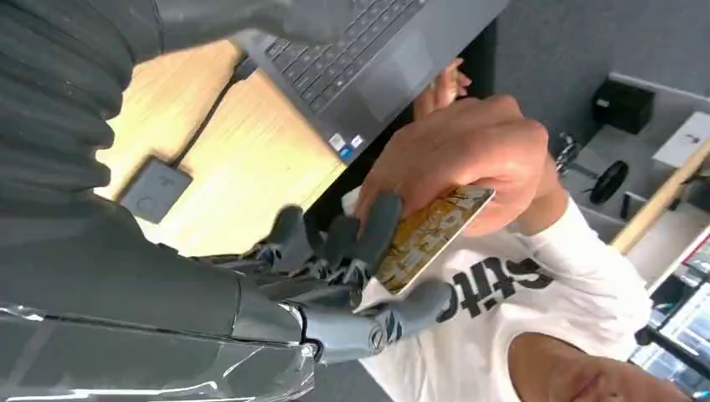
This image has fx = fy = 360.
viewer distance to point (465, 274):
0.658 metres
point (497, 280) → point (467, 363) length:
0.160 metres
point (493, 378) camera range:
0.527 metres
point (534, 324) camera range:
0.567 metres
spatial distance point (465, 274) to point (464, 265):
0.018 metres
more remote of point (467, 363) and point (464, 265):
point (464, 265)
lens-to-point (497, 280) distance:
0.639 metres
